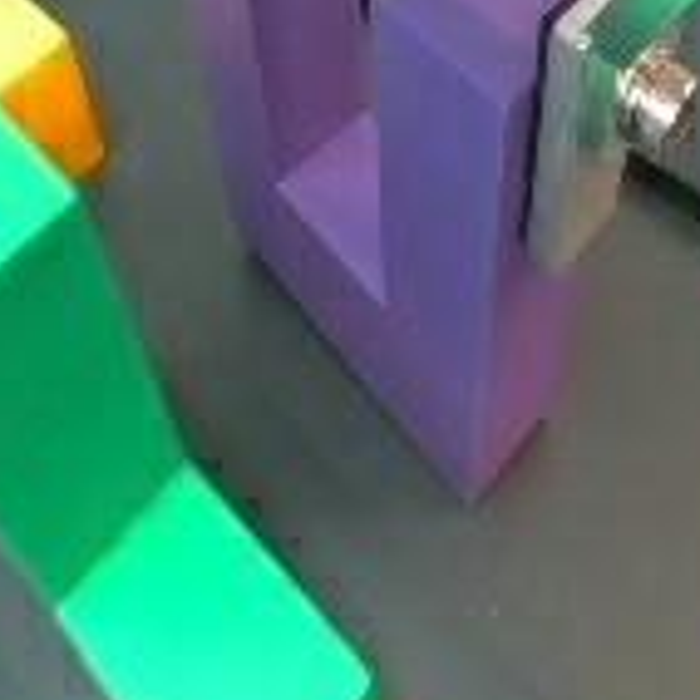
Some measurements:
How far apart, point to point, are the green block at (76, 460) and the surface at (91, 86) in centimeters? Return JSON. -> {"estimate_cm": 18.0}
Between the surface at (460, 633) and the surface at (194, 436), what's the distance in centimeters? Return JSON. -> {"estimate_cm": 8.1}
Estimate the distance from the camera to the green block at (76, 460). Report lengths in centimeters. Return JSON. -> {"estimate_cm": 13.3}
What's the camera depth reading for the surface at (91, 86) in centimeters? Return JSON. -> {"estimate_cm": 28.5}
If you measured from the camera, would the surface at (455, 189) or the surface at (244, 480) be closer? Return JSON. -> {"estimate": "surface at (455, 189)"}
